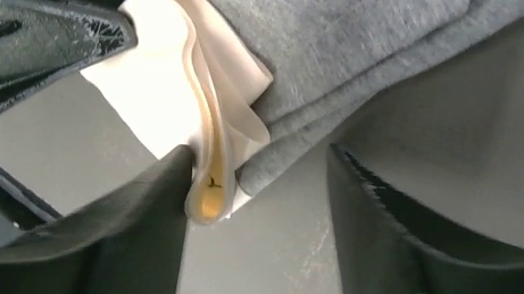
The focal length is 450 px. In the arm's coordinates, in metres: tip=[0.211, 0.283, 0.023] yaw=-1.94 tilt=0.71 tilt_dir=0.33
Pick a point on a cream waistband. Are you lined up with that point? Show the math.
Cream waistband: pixel (184, 89)
Where the gripper would land if lowered vertically: (260, 153)
Gap right in the image ≈ -0.023 m
Gap up in the image ≈ 0.021 m
Image right, in the arm's axes = (cos(yaw), sin(yaw)) = (cos(-1.94), sin(-1.94)) = (-0.361, -0.933)
Image up, in the arm's axes = (-sin(yaw), cos(yaw)) = (0.933, -0.361)
Move = gap right · image right + gap up · image up = -0.023 · (-0.361, -0.933) + 0.021 · (0.933, -0.361) = (0.028, 0.014) m
Target = tip + move = (0.211, 0.283) + (0.028, 0.014) = (0.239, 0.297) m
Length of the move = √(0.028² + 0.014²) = 0.031 m
Lined up (within 0.02 m)? 0.031 ≥ 0.02, so no
